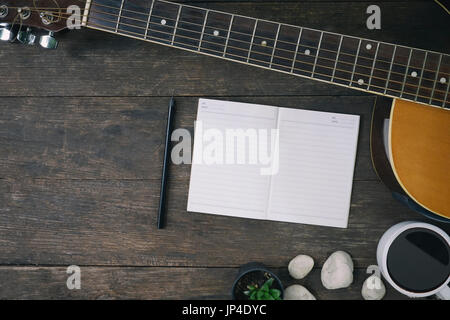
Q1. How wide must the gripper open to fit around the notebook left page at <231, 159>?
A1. 9.8 centimeters

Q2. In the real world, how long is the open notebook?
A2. 20.2 centimeters

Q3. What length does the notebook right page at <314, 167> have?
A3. 14.3 centimeters

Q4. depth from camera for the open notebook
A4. 74.2 centimeters

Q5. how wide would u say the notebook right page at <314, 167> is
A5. 9.4 centimeters

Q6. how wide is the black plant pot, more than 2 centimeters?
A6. Yes

